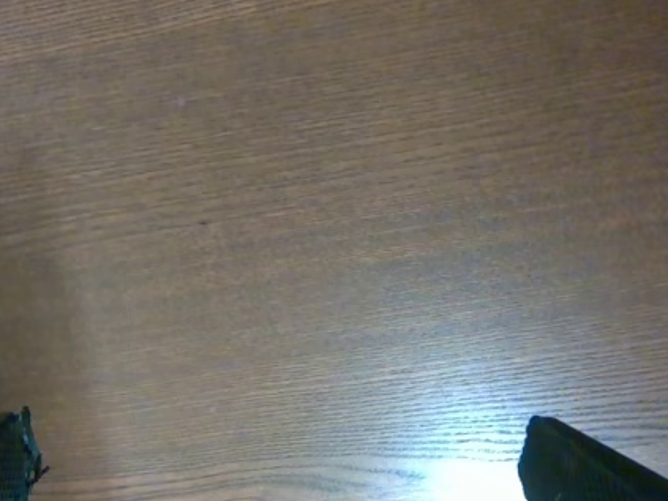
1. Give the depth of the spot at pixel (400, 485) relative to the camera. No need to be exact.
31 cm
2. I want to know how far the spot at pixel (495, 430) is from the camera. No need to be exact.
31 cm
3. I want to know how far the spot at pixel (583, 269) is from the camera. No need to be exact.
31 cm
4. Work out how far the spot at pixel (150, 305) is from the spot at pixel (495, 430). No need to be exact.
22 cm
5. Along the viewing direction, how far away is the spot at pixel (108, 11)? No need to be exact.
27 cm
